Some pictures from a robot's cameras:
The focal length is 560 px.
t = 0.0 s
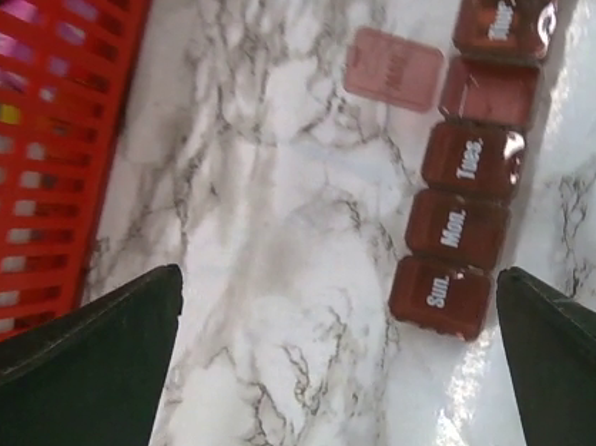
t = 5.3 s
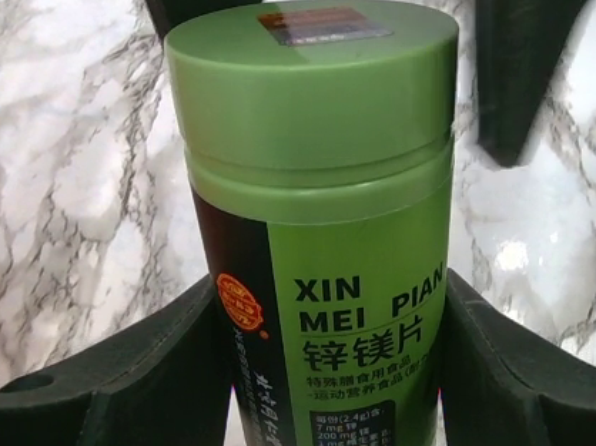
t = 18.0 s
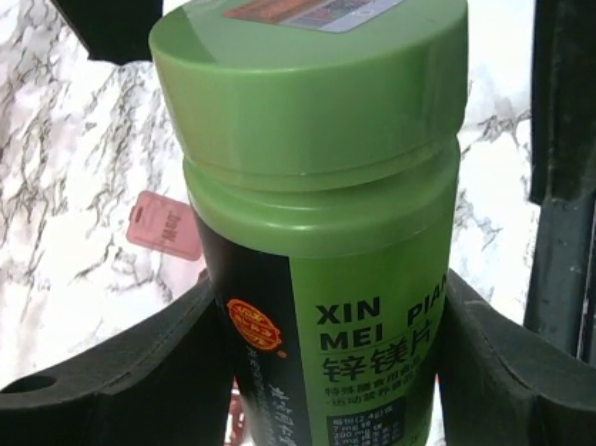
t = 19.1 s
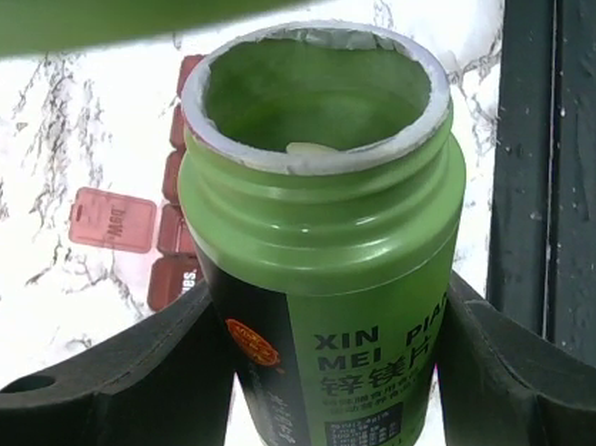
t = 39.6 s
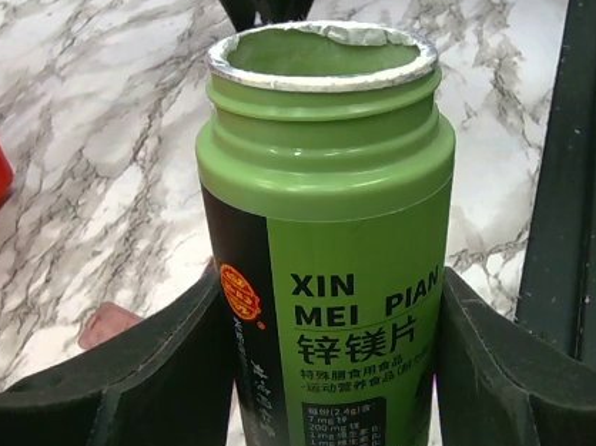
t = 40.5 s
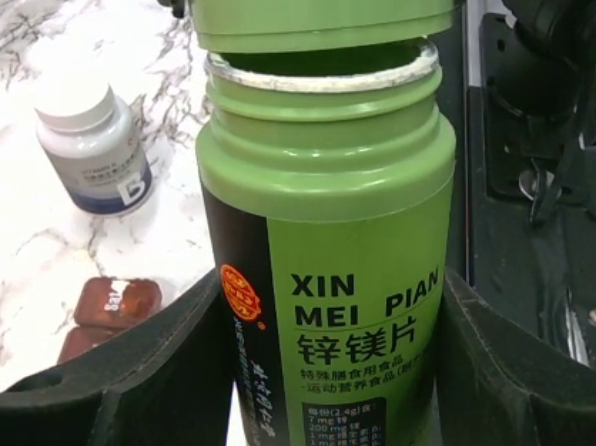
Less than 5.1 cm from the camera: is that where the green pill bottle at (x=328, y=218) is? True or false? False
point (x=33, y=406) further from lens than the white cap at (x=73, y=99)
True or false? False
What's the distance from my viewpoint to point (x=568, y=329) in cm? 32.1
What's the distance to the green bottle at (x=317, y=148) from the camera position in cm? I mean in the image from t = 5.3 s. 8.0
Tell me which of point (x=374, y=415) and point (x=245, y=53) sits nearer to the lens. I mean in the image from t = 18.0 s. point (x=245, y=53)
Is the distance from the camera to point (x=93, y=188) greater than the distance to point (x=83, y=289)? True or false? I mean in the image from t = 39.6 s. True
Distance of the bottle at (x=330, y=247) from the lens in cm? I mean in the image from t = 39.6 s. 9.2
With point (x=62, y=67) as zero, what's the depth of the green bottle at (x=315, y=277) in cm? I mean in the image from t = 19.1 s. -26.6
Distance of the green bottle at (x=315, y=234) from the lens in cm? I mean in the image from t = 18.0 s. 8.2
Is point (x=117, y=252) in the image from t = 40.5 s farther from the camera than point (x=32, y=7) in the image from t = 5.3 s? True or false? False
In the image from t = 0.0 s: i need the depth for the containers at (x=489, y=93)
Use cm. 21.7
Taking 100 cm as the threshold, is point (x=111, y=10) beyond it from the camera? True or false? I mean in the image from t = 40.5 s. False
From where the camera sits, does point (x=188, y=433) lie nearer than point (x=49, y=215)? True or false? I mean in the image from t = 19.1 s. True
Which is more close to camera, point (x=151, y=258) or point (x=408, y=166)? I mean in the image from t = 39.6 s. point (x=408, y=166)
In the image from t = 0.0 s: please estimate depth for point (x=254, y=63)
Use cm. 30.0
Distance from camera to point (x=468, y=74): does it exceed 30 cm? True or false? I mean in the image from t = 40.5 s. True
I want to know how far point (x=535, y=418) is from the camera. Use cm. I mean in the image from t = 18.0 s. 5.8
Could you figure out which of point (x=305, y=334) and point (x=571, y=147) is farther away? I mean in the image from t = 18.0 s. point (x=305, y=334)
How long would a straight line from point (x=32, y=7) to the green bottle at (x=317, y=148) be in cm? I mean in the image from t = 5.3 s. 44.3
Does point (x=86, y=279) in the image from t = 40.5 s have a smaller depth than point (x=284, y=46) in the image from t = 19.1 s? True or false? False
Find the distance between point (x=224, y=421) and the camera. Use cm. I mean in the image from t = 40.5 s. 13.0
